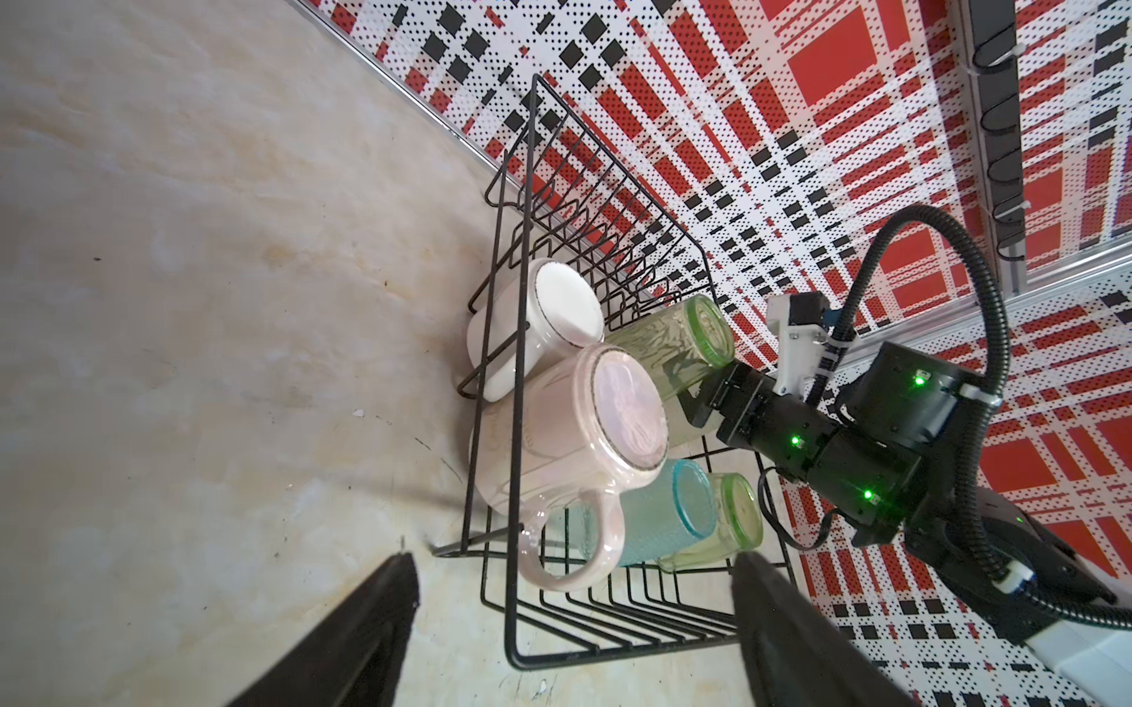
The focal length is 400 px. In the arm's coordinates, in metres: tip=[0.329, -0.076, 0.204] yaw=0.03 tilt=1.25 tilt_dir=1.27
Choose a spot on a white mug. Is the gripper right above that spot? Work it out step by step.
White mug: at (595, 425)
Where the gripper would land: (301, 632)
Error right in the image ≈ 0.073 m
Error up in the image ≈ 0.083 m
Image right, in the arm's axes = (cos(yaw), sin(yaw)) = (cos(0.03), sin(0.03)) = (1.000, 0.030)
Image up, in the arm's axes = (-sin(yaw), cos(yaw)) = (-0.030, 1.000)
Move = error right · image right + error up · image up = 0.073 · (1.000, 0.030) + 0.083 · (-0.030, 1.000) = (0.071, 0.085) m
New position = tip + move = (0.329, -0.076) + (0.071, 0.085) = (0.400, 0.009) m
Length of the move = √(0.071² + 0.085²) = 0.111 m
Lined up (within 0.02 m)? 0.111 ≥ 0.02, so no
